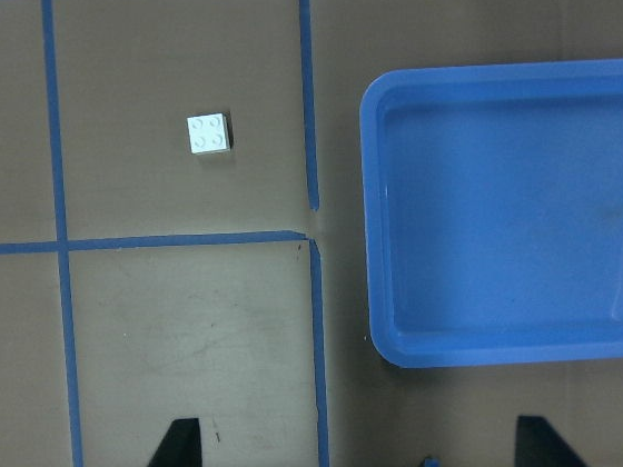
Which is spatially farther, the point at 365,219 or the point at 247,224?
the point at 247,224

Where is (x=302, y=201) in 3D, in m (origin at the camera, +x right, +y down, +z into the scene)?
(-0.009, -0.030, 0.489)

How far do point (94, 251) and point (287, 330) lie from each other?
200mm

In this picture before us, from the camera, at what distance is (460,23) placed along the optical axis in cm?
47.6

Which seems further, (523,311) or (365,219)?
(523,311)

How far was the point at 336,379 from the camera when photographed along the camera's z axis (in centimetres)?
49.7

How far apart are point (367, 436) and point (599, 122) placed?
0.37 metres

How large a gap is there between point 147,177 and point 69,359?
193mm

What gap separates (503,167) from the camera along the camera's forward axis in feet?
1.58

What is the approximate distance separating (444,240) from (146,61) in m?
0.33

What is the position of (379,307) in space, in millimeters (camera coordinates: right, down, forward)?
(61, 66, 459)

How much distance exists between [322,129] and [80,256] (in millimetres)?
260

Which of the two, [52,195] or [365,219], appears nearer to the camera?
[365,219]

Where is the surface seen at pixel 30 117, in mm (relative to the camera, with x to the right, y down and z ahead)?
(-264, -109, 490)

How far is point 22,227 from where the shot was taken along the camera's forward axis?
19.54 inches

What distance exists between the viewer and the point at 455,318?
0.49 metres

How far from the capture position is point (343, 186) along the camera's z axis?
0.49 m

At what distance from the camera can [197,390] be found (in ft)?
1.64

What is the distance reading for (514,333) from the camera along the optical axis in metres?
0.48

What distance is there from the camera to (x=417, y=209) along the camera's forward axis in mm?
485

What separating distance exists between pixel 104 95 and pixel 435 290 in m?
0.36
